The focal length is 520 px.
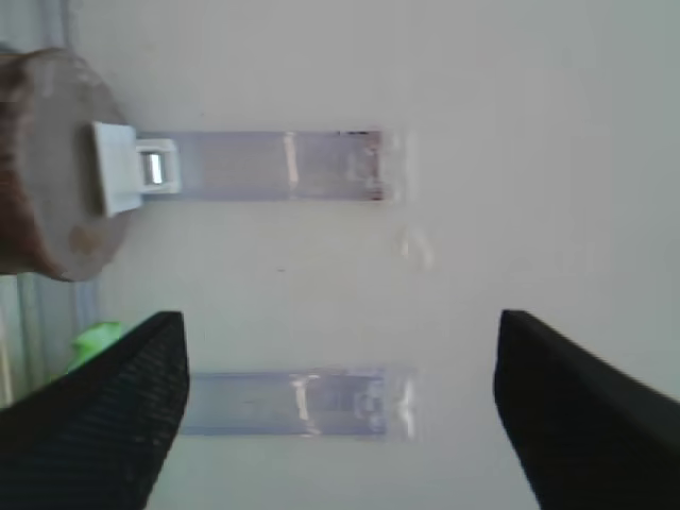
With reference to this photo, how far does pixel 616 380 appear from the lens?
3.41 inches

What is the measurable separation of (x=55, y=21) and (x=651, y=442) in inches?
11.23

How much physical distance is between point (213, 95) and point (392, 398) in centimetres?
18.0

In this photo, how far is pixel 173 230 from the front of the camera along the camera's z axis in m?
0.263

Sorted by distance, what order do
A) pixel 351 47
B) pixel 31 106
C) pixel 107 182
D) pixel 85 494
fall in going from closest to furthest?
1. pixel 85 494
2. pixel 31 106
3. pixel 107 182
4. pixel 351 47

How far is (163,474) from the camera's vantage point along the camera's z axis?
0.922 feet

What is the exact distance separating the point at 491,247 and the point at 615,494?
0.196m

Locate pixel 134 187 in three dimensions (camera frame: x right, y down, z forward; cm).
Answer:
(-8.8, -2.1, 22.1)

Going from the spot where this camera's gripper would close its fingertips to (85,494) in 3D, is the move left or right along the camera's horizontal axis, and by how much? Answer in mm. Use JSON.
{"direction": "left", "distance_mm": 38}

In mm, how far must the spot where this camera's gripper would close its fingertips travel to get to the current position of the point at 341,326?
149

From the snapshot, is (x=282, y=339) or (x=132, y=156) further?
(x=282, y=339)

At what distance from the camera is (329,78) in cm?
25.2

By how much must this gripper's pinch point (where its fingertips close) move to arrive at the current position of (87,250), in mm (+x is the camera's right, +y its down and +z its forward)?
(-100, -20, 83)

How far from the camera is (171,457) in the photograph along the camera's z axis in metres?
0.280

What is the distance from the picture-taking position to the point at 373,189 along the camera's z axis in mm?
260

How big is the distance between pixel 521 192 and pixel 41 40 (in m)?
0.244

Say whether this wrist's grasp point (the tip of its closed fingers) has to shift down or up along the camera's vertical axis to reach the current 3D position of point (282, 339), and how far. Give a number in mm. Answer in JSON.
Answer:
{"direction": "down", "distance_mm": 28}

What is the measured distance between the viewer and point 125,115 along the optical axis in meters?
0.255

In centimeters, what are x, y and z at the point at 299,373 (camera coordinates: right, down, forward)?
(-2.3, 7.2, 27.4)

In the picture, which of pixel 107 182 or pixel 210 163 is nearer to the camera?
pixel 107 182

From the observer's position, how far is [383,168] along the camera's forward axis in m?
0.258

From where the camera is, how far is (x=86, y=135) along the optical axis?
0.207 meters

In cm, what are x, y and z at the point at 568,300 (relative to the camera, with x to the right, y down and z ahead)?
(11.6, 3.2, 26.8)

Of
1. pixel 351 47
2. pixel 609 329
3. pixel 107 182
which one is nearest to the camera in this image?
pixel 107 182

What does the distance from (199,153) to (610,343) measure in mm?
231

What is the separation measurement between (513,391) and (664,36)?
0.723ft
